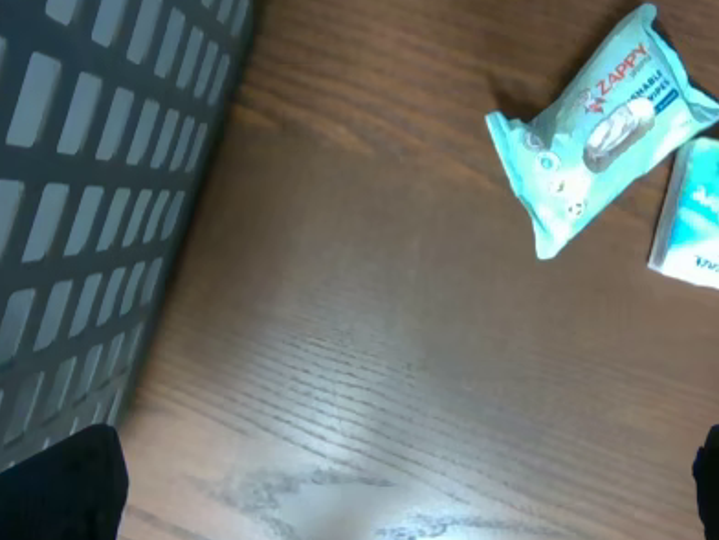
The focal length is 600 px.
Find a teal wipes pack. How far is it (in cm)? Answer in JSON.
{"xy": [630, 111], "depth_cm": 29.6}
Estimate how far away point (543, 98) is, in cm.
33.6
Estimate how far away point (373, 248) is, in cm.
34.6
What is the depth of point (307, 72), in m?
0.345
